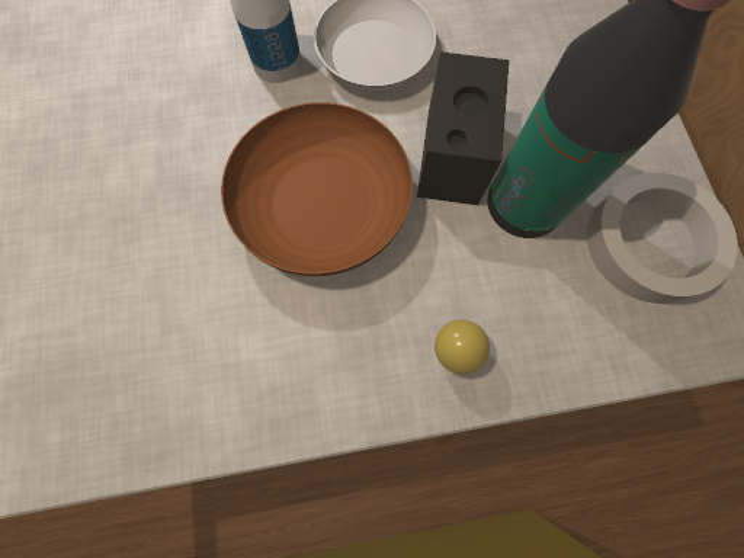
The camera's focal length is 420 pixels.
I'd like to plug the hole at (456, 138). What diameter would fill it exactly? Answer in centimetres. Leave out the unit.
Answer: 1.5
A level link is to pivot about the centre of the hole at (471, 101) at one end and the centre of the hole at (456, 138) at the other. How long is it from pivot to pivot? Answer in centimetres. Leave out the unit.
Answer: 3.4
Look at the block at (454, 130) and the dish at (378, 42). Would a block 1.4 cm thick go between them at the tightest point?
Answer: Yes.
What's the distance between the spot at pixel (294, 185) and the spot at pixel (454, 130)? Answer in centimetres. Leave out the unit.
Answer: 14.3
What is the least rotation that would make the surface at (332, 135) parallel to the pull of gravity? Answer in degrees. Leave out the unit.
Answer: 55
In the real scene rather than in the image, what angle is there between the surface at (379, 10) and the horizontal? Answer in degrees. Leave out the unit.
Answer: 52
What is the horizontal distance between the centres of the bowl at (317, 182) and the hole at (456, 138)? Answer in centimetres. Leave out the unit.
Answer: 10.5
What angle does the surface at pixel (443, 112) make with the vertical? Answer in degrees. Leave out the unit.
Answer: 90
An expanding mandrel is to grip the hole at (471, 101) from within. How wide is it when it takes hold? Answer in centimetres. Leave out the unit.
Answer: 2.7
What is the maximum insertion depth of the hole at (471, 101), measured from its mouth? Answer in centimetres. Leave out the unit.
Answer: 0.7
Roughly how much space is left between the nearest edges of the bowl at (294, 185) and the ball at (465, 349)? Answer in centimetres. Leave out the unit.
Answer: 7.2
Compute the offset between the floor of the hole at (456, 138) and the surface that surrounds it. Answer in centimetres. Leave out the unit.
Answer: 0.7
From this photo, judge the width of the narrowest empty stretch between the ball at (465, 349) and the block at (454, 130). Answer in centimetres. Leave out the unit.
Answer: 10.6
